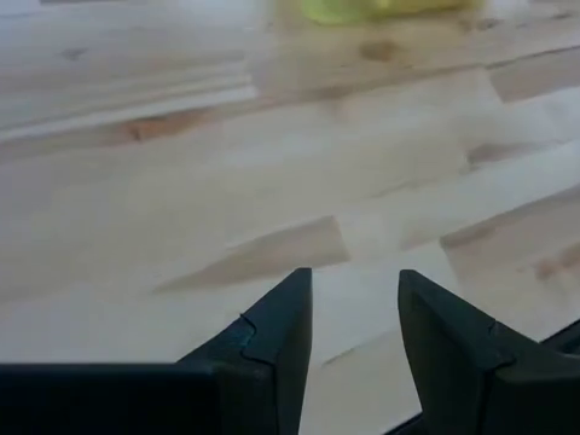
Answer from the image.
- depth at pixel (446, 156): 11.5 inches
- pixel (538, 329) camera depth: 10.5 inches
- camera proximity pixel (285, 365) vs pixel (308, 291): Pixel (285, 365)
- pixel (3, 218) depth from viewpoint: 8.5 inches
- dist pixel (446, 156) to pixel (285, 365): 10.4 inches
- pixel (251, 99) camera distance: 10.5 inches
- line length pixel (3, 218) to pixel (34, 352): 2.8 inches
